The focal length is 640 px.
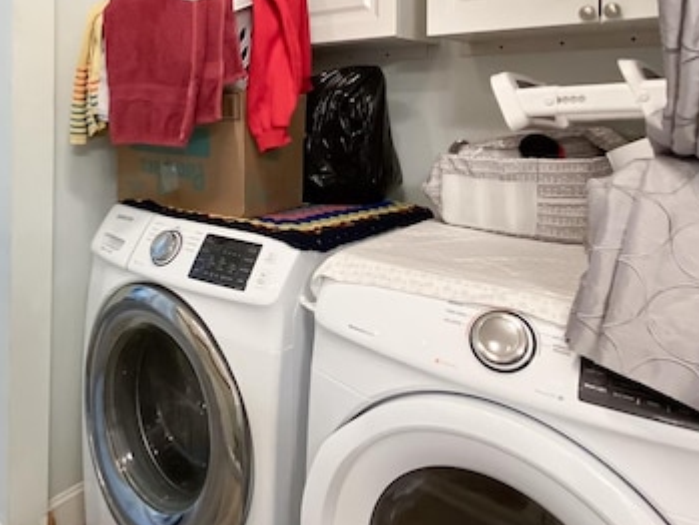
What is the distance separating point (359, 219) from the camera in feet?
4.86

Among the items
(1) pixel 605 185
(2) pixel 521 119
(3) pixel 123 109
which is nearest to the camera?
(1) pixel 605 185

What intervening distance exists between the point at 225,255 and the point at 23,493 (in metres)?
0.93

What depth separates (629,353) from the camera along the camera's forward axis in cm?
79

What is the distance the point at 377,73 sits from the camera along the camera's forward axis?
175 centimetres

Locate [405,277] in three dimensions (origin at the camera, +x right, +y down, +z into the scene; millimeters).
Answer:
(81, 22, 1026)

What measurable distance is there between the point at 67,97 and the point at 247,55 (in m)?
0.52

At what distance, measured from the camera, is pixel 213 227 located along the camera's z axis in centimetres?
134

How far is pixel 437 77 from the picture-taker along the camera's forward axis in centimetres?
180

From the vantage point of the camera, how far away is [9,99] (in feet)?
4.75

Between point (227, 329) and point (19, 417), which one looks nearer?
point (227, 329)

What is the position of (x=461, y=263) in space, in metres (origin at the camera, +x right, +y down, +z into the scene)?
(0.18, 0.00, 1.13)

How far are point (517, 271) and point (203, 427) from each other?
0.77m

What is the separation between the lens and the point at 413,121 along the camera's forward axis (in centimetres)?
185

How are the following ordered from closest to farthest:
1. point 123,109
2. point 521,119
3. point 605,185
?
1. point 605,185
2. point 521,119
3. point 123,109

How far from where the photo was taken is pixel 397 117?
1.87 m

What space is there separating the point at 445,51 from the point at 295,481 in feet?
3.87

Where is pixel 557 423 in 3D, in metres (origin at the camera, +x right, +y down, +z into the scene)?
(0.25, 0.20, 0.85)

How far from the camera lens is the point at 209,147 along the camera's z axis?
1518 millimetres

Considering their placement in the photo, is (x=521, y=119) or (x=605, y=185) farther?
(x=521, y=119)

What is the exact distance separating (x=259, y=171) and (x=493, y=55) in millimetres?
691

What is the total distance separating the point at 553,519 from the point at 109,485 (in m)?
1.03

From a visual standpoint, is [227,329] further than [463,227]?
No
